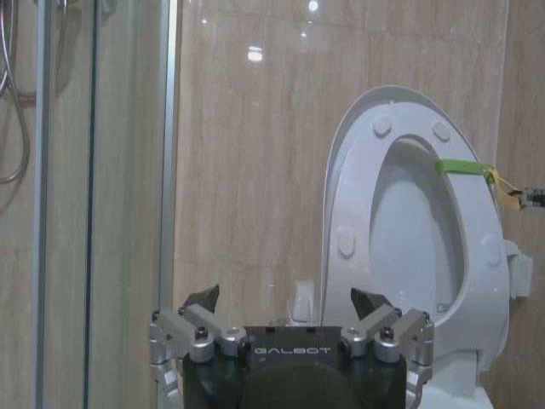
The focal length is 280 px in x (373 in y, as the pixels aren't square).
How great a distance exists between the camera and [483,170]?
0.588 m

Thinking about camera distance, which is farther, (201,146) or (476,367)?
(201,146)

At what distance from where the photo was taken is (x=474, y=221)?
0.569 meters

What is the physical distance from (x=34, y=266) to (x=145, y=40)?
1.741ft

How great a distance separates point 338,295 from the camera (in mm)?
523

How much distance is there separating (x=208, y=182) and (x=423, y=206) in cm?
60.3

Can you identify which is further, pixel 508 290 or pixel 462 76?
pixel 462 76

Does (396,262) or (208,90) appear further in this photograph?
(208,90)

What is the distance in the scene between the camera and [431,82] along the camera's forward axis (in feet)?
3.068

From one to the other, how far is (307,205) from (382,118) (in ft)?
1.075

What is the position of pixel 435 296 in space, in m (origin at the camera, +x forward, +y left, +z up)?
(0.609, -0.359, -0.149)

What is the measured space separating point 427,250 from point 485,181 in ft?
0.520

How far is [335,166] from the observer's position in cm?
61.3

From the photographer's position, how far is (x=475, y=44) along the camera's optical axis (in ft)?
3.128

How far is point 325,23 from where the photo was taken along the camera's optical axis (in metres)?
0.911

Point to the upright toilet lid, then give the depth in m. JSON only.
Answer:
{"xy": [341, 221], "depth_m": 0.561}

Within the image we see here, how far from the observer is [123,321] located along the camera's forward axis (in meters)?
0.725

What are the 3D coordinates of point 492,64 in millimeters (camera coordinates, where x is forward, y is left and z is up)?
(955, -764, 373)
